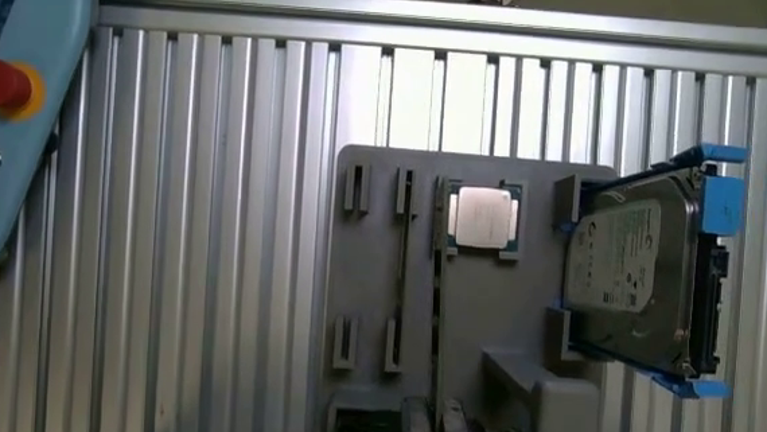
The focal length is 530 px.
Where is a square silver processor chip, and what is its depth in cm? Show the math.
Position in the image: (482, 213)
Edge pixels: (483, 187), (483, 248)
Apparent span = 248 - 187 = 61 px
True span ≈ 4.3 cm
Distance = focal length * true span / apparent span = 530 * 4.3 / 61 = 37.4 cm
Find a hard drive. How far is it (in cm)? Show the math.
Position in the image: (647, 263)
Edge pixels: (633, 364), (666, 164)
Apparent span = sqrt((666 - 633)^2 + (364 - 164)^2) = 203 px
True span ≈ 10.6 cm
Distance = focal length * true span / apparent span = 530 * 10.6 / 203 = 27.7 cm
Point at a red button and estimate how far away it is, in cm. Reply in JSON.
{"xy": [2, 85], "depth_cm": 33.0}
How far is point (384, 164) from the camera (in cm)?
38.8
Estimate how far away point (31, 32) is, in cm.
34.8
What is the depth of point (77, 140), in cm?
38.7
